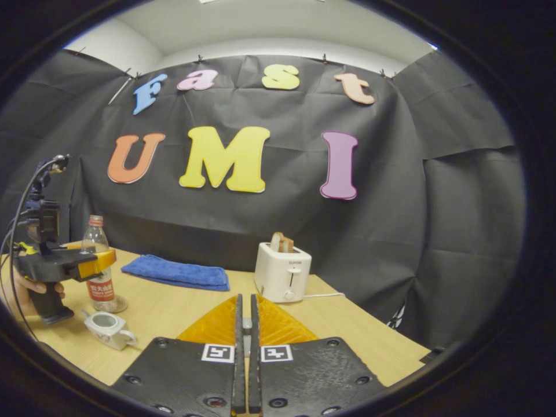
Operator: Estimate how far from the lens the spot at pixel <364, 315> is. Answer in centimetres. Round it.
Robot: 38 cm
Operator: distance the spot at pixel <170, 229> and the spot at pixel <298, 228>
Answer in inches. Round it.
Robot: 20 in
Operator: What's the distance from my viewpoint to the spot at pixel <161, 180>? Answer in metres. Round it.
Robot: 0.67 m
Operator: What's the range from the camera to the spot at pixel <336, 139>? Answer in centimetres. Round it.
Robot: 68 cm
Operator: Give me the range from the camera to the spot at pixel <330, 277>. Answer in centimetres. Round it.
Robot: 68 cm
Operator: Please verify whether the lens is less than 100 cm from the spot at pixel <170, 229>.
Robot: Yep
